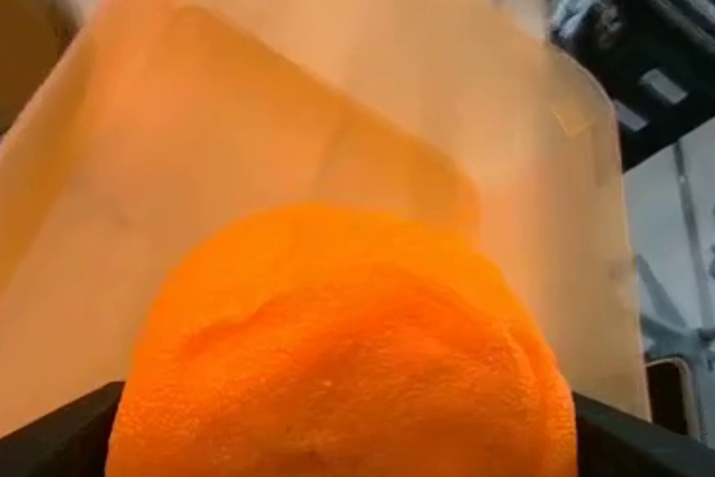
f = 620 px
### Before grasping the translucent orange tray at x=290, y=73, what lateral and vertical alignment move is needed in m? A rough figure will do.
left 0.00 m, up 0.05 m

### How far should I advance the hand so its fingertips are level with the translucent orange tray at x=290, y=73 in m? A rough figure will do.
0.19 m

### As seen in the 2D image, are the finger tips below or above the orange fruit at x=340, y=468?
above

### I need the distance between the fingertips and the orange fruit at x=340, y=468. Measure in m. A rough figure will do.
0.03 m

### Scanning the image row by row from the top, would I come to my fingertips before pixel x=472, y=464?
yes

